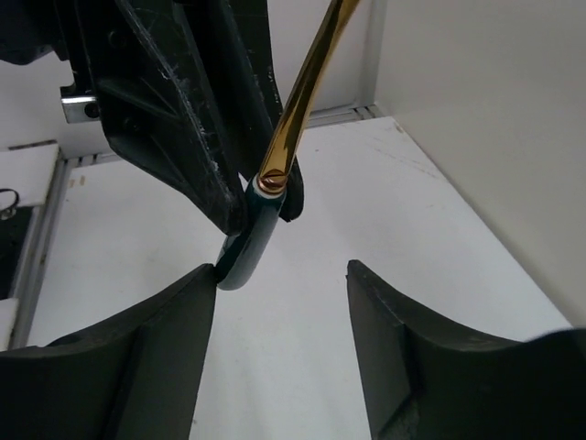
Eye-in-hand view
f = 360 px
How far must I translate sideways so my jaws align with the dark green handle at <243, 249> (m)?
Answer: left by 0.012
